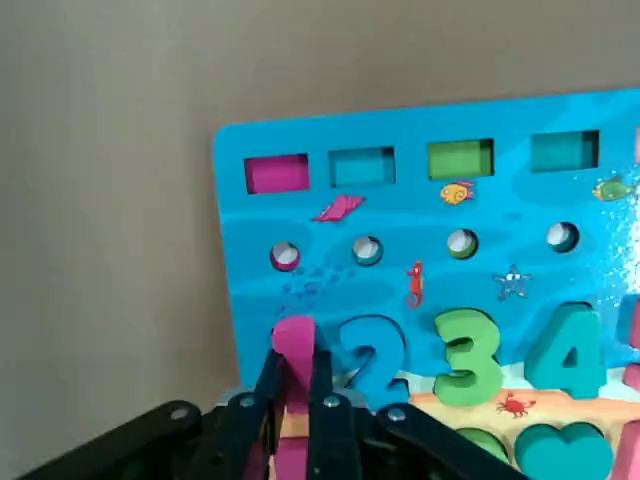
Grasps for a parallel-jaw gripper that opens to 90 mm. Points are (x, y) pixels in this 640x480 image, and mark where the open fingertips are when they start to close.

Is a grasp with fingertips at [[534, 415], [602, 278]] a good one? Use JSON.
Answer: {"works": true}

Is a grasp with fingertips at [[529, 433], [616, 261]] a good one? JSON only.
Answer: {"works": true}

